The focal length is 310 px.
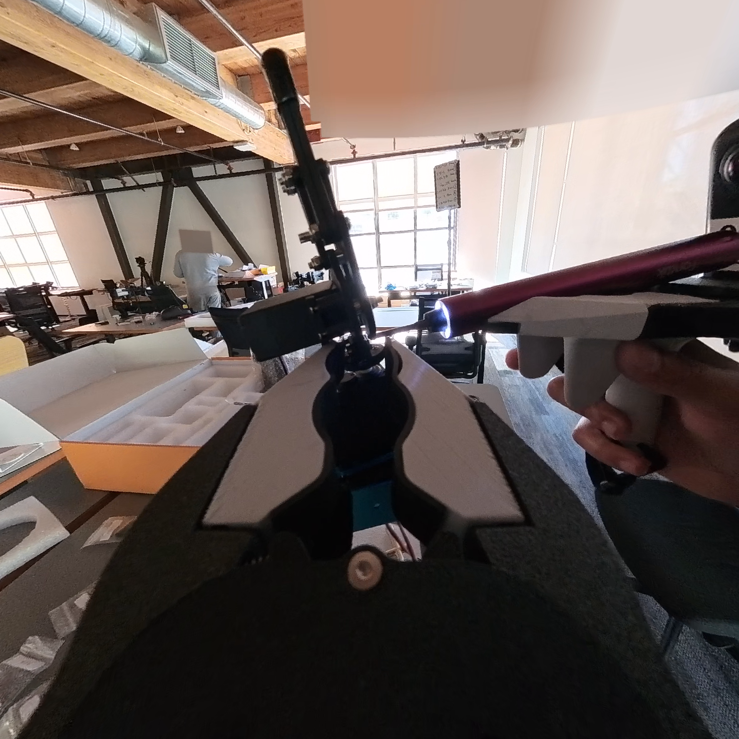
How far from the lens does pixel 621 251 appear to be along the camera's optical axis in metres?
2.506

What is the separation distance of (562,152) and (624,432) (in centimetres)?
477.0

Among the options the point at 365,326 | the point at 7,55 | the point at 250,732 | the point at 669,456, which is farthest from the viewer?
the point at 7,55

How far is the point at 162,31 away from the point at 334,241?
3.648 meters

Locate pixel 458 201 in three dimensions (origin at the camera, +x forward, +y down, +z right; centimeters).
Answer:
(236.7, -128.3, 67.7)

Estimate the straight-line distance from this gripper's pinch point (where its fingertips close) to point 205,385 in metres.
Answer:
0.600

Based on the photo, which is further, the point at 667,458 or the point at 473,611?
the point at 667,458

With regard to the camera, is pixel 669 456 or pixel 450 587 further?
pixel 669 456

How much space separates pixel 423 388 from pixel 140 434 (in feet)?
1.719

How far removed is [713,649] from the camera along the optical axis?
1.041 metres

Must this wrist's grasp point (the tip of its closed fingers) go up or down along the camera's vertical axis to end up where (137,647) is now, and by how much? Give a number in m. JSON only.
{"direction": "down", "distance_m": 0.053}

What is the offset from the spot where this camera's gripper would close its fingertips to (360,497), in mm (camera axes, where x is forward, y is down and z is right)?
(-8, 74, -4)

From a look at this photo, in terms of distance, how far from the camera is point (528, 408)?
8.568 feet

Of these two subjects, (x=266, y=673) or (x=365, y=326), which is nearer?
(x=266, y=673)

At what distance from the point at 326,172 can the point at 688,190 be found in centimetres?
278.1

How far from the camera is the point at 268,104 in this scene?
160.46 inches

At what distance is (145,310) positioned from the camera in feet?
15.251

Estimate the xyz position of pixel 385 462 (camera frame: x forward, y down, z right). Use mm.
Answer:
(152, 46, 8)

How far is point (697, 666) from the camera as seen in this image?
1001 mm

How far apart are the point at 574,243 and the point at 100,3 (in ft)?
13.992

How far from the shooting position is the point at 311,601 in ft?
0.157

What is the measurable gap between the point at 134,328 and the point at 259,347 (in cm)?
381.4

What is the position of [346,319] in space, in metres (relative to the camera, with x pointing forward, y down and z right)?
(0.116, -0.019, -0.008)

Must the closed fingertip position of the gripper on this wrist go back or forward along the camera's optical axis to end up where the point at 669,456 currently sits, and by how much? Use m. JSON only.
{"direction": "forward", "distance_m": 0.043}

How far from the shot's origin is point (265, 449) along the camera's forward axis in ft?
0.257

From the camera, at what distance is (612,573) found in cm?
5.5

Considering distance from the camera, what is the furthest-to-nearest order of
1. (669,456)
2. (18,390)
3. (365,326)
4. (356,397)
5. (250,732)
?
(18,390) > (669,456) > (356,397) > (365,326) > (250,732)
